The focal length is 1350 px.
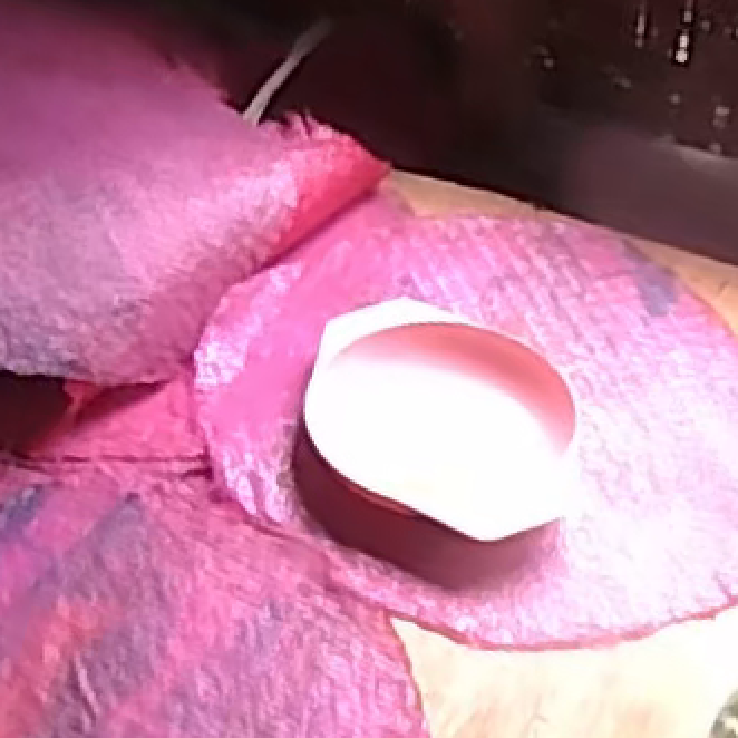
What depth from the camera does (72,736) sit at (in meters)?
0.619

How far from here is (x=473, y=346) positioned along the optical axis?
0.818m

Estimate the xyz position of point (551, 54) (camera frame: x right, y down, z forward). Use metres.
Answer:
(0.139, -0.242, 1.076)

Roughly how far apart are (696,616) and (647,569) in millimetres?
37

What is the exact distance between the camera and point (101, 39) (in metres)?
1.032

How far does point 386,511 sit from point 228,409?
0.130m

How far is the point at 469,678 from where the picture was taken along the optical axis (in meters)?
0.650

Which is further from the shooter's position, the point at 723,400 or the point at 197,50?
the point at 197,50

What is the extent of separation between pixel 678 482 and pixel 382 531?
0.549ft

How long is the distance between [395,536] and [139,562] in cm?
13.6

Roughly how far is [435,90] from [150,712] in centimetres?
57.4

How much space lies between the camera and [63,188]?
80.3 centimetres

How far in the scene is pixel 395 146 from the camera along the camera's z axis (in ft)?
3.369

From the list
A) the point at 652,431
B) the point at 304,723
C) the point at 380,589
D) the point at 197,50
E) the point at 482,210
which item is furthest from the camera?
the point at 197,50

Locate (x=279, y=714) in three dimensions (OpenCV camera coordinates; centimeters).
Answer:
(-4.3, 16.5, 63.3)

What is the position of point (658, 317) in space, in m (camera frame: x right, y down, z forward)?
(0.178, -0.031, 0.861)

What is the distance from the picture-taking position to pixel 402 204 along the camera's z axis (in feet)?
3.085

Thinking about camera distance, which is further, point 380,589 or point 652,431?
point 652,431

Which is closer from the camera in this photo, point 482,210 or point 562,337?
point 562,337

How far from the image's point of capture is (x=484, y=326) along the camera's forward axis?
84.6 centimetres

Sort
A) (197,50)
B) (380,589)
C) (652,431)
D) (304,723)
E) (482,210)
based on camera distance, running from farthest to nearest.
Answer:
(197,50) → (482,210) → (652,431) → (380,589) → (304,723)

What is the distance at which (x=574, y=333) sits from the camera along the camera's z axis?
0.849 m

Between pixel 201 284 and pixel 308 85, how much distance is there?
27.5 centimetres
